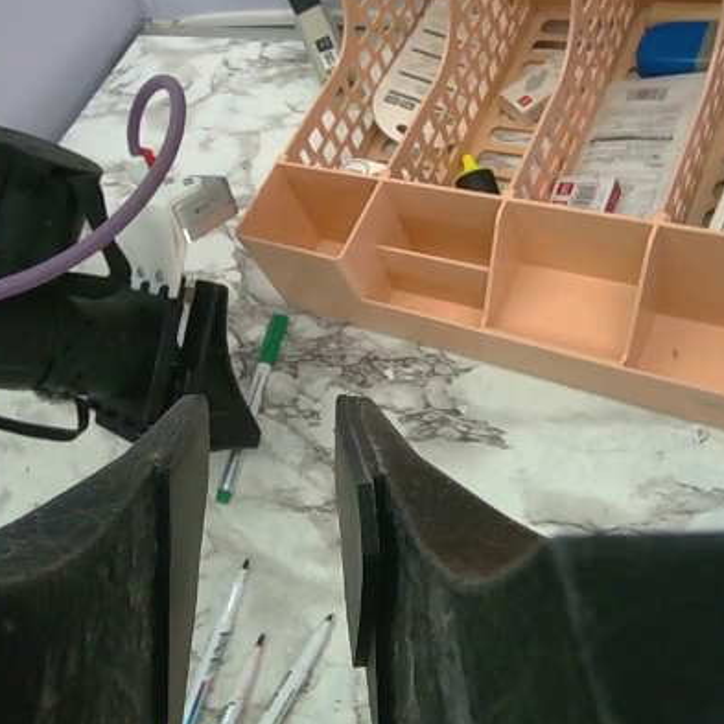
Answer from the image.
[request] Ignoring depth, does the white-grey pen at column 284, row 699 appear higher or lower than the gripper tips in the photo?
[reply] lower
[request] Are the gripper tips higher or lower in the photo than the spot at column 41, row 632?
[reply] higher
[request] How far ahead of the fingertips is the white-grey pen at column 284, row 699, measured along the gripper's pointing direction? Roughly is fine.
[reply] 1 centimetre
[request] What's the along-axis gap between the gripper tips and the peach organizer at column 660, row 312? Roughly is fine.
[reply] 19 centimetres
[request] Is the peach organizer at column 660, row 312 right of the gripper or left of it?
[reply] right
